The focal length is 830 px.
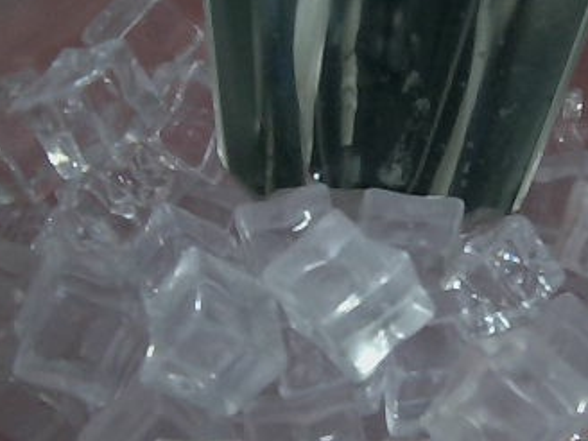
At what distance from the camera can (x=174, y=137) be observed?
20.9 centimetres

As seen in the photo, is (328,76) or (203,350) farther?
(328,76)

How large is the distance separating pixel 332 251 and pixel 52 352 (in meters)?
0.061

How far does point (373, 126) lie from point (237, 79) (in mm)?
33

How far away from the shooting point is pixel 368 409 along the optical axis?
170 millimetres

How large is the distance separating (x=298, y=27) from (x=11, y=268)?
0.080 metres

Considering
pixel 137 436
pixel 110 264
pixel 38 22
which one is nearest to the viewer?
pixel 137 436

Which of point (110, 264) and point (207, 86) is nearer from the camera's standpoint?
point (110, 264)

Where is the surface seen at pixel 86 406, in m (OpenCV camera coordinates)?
(-0.042, 0.038, 0.173)

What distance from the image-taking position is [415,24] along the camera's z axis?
0.181 meters

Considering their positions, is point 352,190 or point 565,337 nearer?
point 565,337

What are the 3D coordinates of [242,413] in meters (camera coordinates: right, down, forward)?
(-0.010, 0.038, 0.166)

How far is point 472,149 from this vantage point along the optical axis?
195 millimetres

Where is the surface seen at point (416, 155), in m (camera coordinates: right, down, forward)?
(0.029, -0.016, 0.197)

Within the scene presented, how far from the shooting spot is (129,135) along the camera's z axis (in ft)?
0.669

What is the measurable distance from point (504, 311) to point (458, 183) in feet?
0.117

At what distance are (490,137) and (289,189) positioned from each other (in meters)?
0.050

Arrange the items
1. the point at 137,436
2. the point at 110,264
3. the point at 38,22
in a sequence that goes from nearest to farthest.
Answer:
the point at 137,436 → the point at 110,264 → the point at 38,22

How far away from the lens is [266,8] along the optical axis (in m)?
0.183

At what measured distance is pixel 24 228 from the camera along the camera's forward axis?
7.63 inches

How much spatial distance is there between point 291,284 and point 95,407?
0.153 ft

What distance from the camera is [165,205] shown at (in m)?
0.195

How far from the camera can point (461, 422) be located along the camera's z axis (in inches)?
6.56
